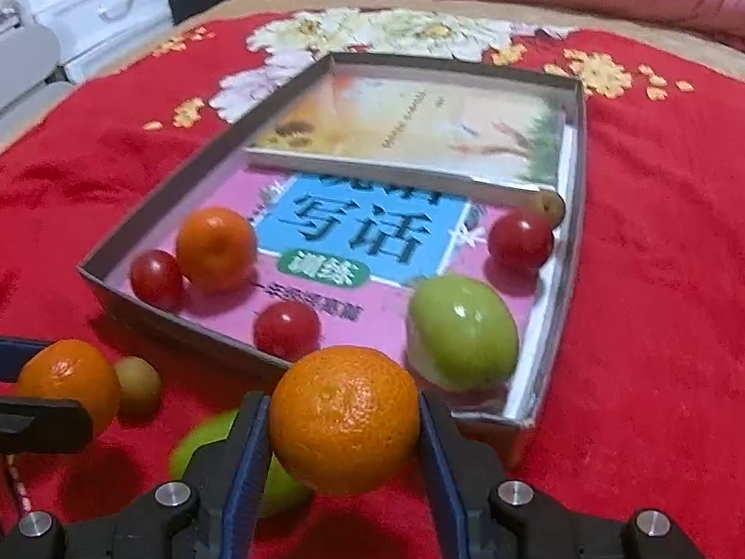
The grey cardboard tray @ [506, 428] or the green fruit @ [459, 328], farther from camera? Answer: The green fruit
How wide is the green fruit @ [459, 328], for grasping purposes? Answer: Around 4.1 centimeters
